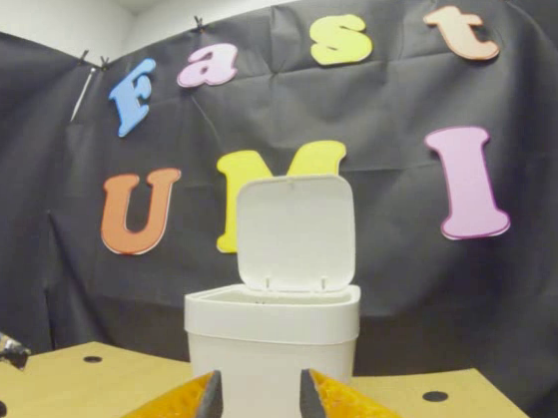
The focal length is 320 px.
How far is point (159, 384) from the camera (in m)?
0.649
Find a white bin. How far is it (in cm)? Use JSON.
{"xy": [274, 326], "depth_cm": 31.1}
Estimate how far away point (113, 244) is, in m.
0.953
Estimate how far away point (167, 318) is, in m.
0.854
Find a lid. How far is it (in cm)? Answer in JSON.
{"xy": [295, 214], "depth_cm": 50.2}
